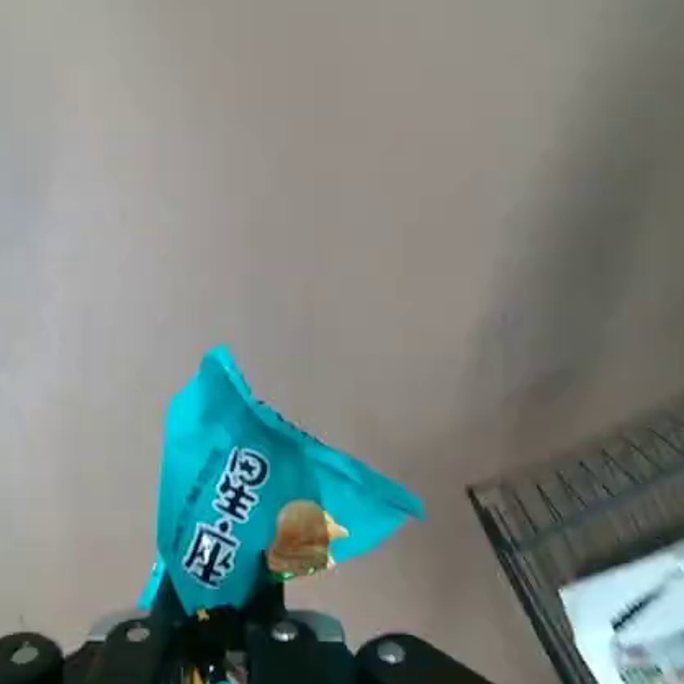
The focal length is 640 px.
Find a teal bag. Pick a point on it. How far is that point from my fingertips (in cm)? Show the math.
Where the fingertips would meet: at (229, 578), depth ≈ 15.6 cm
Teal bag: at (238, 460), depth ≈ 12.7 cm
Ahead = object depth - fingertip depth = 12.7 - 15.6 = -2.9 cm
Right of the fingertips ≈ 0.3 cm
Down from the fingertips ≈ -3.4 cm
Straight-line distance = √(ahead² + right² + down²) = √((-2.9)² + 0.3² + (-3.4)²) = 4.5 cm
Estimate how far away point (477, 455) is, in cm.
35.6
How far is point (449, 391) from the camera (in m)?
0.350
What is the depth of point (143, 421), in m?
0.375
